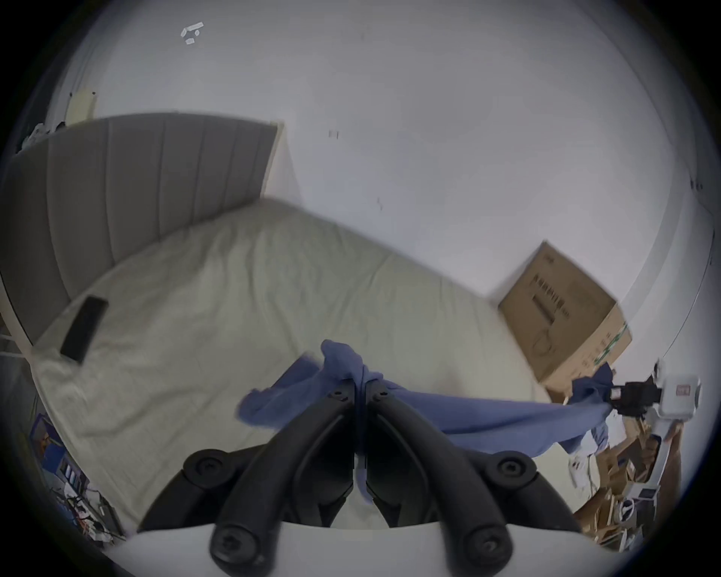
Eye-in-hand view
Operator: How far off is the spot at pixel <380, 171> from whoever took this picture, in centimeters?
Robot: Around 89.0 cm.
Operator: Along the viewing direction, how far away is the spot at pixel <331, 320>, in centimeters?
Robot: About 49.0 cm from the camera.
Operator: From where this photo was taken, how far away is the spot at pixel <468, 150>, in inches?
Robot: Roughly 30.4 in.
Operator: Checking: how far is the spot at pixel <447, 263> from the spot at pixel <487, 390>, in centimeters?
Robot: They're about 73.1 cm apart.
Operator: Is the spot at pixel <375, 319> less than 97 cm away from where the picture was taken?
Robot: yes
